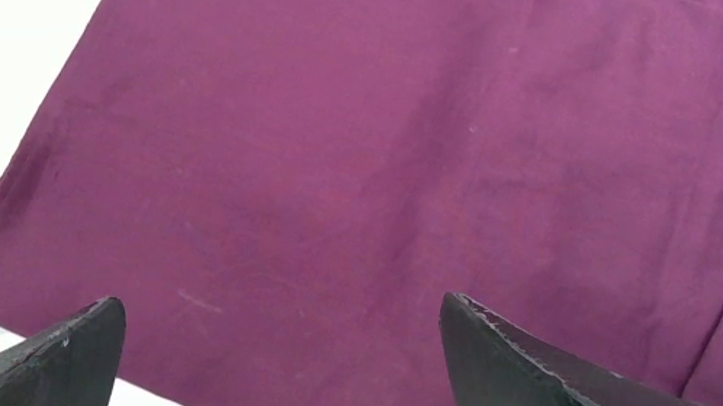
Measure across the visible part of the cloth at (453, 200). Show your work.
Physical size ~ 33.4 cm
Edges: (93, 20), (713, 330)
Size in the image = sqrt((713 - 93)**2 + (330 - 20)**2) = 693 px
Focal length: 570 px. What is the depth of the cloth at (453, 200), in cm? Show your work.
Distance = focal length * physical size / size in the image = 570 * 33.4 / 693 = 27.5 cm
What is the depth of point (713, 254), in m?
0.279
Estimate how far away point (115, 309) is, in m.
0.143
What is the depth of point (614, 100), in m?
0.294
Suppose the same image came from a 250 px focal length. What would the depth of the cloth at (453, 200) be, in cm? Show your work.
Distance = focal length * physical size / size in the image = 250 * 33.4 / 693 = 12.0 cm
